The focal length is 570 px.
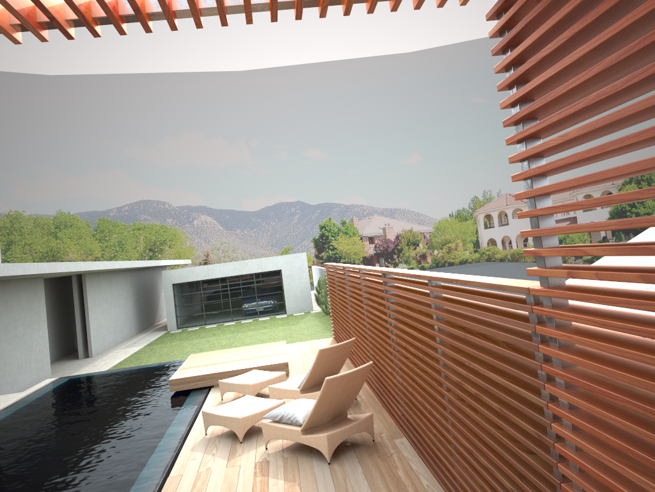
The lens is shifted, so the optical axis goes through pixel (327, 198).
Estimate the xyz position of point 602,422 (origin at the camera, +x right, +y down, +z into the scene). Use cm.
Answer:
(107, 87, 219)

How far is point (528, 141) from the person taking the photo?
8.22 ft

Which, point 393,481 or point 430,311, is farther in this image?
point 393,481

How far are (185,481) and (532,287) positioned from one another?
14.4ft

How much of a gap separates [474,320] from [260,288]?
24013mm

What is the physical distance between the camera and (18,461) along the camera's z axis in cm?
682

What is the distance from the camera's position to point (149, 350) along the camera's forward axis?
20.2m

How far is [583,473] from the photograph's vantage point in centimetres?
236

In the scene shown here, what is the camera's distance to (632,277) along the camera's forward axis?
180 cm

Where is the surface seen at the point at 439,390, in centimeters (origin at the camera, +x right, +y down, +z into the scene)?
(85, 146, 430)

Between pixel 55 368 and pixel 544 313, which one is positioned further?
pixel 55 368

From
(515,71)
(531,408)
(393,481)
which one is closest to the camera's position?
(515,71)

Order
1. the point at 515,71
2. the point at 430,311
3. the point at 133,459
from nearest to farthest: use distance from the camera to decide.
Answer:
the point at 515,71 < the point at 430,311 < the point at 133,459

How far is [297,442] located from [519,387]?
3.98 meters

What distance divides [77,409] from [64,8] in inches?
337

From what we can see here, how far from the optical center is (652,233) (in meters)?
14.0

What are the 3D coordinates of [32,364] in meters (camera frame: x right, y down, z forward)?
(-7.97, 4.49, 15.29)

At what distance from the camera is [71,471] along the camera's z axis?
6.21m

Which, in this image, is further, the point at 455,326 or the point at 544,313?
the point at 455,326

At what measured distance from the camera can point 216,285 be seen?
26684mm

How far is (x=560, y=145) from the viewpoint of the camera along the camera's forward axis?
2207 mm

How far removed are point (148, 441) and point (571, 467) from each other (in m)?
5.85

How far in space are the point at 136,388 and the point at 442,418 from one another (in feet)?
24.8
